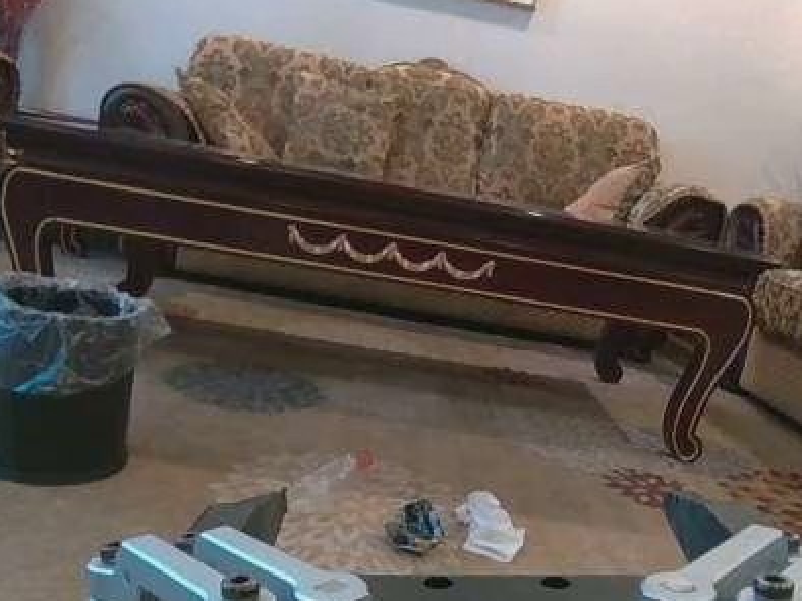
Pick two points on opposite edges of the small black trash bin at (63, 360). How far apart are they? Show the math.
Real size ~ 33.2 cm
Edges: (43, 483), (76, 282)
Size in the image = sqrt((76 - 43)**2 + (483 - 282)**2) = 204 px
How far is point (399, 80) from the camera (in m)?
3.463
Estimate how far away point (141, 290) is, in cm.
243.3
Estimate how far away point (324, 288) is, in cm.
292.0
